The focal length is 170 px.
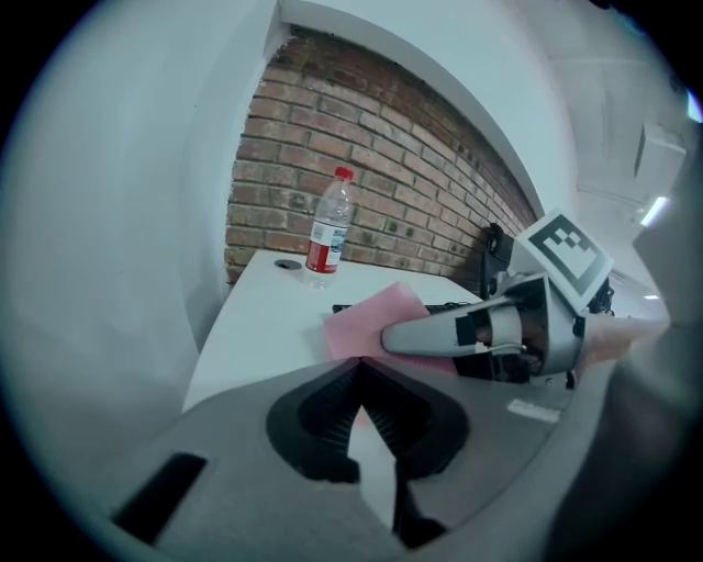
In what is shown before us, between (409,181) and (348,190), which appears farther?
(409,181)

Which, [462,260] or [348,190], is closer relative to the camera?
[348,190]

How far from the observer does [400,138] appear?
0.434 metres

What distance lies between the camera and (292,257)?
450mm

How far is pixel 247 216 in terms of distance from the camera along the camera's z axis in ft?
1.286

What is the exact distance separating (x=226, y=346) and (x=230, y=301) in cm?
9.0

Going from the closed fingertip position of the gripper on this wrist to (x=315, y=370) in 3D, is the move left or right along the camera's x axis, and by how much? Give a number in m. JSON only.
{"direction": "left", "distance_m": 0.031}

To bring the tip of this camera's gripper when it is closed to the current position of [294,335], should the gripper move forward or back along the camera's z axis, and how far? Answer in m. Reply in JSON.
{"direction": "forward", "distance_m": 0.091}

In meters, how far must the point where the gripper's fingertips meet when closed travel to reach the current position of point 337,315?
0.064

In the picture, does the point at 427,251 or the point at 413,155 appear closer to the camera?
the point at 413,155

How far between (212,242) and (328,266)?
0.323m

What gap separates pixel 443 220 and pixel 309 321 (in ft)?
2.168

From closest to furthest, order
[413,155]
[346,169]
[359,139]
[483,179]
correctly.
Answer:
1. [346,169]
2. [359,139]
3. [413,155]
4. [483,179]

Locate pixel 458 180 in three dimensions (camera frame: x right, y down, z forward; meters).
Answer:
(0.429, -0.417, 0.573)

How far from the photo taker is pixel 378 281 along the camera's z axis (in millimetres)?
464

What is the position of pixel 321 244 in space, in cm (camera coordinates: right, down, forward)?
(-6.2, -6.3, 28.7)

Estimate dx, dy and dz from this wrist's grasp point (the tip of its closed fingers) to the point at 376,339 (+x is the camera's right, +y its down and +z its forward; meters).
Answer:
(0.010, 0.002, 0.038)

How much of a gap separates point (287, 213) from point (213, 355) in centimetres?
39.8

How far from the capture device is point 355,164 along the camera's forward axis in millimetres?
431

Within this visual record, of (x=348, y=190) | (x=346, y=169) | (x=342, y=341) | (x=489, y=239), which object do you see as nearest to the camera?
(x=342, y=341)

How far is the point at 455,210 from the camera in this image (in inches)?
24.81

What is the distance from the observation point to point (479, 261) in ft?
2.773

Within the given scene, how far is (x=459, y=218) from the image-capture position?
658 mm

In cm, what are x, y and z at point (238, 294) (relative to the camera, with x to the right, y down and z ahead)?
(-19.1, 2.5, 23.7)

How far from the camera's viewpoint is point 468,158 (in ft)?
1.778

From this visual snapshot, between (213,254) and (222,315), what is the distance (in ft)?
0.925

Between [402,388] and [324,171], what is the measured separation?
50.7 cm
